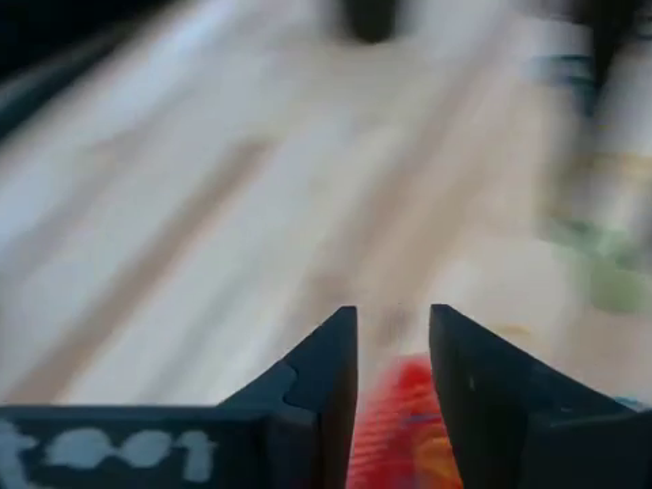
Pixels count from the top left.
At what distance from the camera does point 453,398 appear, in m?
About 0.087 m from the camera.
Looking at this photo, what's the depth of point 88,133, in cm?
Maybe 41.9 cm.
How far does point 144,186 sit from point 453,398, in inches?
My estimate is 13.9 in.
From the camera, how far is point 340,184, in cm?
I'd estimate 36.0 cm.
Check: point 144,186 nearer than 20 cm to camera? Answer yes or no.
No
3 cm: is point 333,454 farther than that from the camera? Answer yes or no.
Yes
